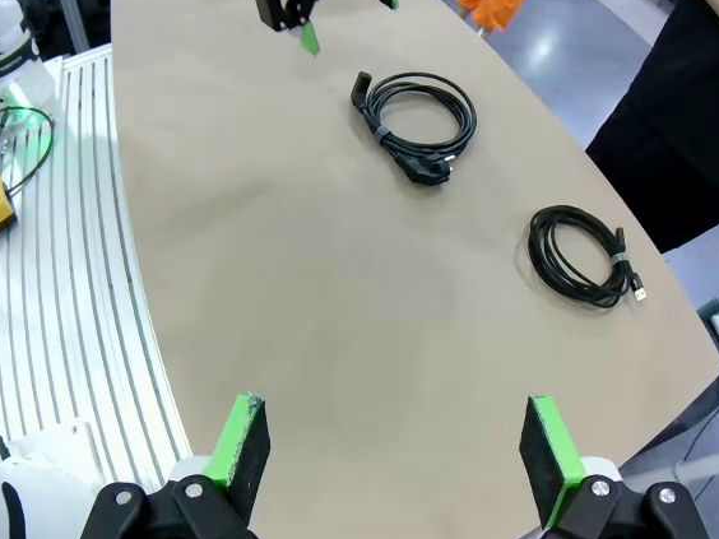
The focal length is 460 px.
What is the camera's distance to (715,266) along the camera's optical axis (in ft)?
5.567

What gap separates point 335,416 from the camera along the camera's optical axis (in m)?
0.391

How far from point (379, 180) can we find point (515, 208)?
0.167m

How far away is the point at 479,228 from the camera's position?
0.505 meters

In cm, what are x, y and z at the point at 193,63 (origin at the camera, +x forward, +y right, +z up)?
(60.9, -25.0, 30.9)

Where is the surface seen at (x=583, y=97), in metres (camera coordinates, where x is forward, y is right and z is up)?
(2.162, 1.196, 0.946)

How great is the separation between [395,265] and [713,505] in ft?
5.377

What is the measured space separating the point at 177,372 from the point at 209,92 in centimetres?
38.6

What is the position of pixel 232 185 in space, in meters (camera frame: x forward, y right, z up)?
(0.502, -0.144, 0.096)

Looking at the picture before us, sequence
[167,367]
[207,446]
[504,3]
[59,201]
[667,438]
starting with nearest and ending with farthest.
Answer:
1. [207,446]
2. [167,367]
3. [59,201]
4. [667,438]
5. [504,3]

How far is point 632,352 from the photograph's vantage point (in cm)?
44.8

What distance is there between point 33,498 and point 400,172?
1.787 feet

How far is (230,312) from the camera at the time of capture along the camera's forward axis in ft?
1.404

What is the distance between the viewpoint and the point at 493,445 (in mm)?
389

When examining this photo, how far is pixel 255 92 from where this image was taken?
582 mm

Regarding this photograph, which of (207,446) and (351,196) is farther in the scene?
(351,196)

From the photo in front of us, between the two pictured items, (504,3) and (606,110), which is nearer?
(504,3)

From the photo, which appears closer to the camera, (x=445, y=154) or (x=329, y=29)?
(x=445, y=154)

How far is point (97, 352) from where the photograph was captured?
0.535 metres

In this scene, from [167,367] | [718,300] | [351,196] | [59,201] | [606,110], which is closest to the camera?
[167,367]

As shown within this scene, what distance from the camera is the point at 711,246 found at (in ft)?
5.773

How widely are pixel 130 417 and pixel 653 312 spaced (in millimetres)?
655

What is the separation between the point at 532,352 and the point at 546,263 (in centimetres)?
10.3
